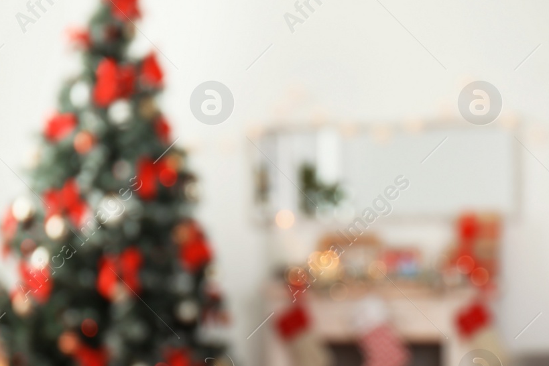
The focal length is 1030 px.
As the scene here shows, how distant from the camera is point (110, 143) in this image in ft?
15.4

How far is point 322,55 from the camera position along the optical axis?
5.47m

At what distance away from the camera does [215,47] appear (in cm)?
562

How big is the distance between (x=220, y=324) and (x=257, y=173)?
839 millimetres

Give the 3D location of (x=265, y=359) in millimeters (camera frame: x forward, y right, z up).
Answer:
(5315, -49, -914)

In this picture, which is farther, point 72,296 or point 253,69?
point 253,69

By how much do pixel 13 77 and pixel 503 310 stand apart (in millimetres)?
2918

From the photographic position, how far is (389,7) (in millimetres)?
5398

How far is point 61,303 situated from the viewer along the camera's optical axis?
4546 millimetres

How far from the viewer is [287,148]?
5.52m

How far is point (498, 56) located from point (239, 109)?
140cm

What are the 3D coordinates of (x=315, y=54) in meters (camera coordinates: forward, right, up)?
(5.48, 0.22, 0.68)

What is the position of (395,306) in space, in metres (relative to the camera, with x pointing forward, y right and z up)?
(5.00, 0.59, -0.60)

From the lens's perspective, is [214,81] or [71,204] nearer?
[71,204]

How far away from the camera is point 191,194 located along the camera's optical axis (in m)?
4.86

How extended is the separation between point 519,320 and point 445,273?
461 millimetres

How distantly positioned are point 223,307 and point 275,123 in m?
1.07

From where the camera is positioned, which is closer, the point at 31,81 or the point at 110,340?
the point at 110,340

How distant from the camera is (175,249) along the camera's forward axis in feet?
15.5

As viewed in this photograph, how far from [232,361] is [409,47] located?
6.04 feet

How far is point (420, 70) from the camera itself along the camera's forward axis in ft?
17.5
